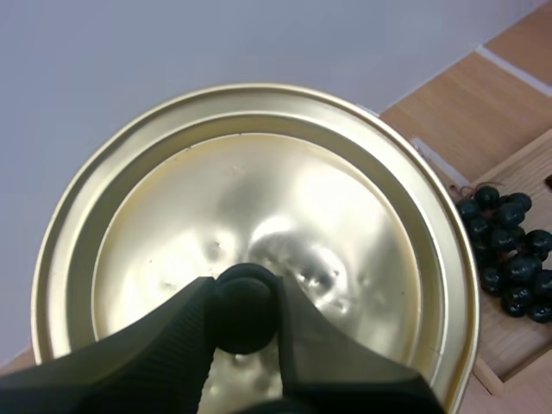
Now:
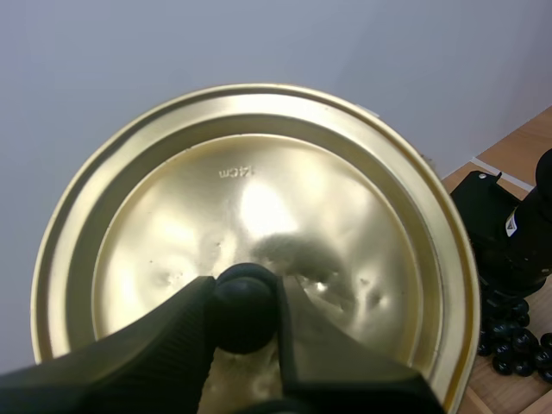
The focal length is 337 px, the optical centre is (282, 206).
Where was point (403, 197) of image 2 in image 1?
moved
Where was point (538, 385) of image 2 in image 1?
[545, 328]
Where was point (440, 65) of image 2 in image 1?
out of view
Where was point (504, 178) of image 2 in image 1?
[517, 74]
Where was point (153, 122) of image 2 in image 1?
moved
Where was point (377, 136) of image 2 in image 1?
moved
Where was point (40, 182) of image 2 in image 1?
out of view
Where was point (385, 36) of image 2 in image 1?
out of view
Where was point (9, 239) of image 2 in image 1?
out of view
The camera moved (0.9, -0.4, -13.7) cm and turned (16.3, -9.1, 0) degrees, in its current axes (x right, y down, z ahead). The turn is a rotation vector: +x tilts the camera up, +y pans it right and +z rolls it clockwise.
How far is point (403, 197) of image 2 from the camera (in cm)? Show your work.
In image 1: it moved, so can't triangulate
Depth ≈ 13.6 cm
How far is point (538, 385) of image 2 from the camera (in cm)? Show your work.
In image 1: (545, 328)
Lens distortion: small
Without the rotation = (545, 328) rotated by (-16.3, 9.1, 0) degrees = (709, 490)
Parallax in x = 709 - 538 = 171 px
Pixels from centre = 709 - 282 = 427 px
Depth = (focal length · move right - pixels from centre · move ahead) / parallax = (337 · 0.9 - 427 · (-13.7)) / 171 = (303.3 - (-5849.9)) / 171 = 6153.2 / 171 = 36.0 cm
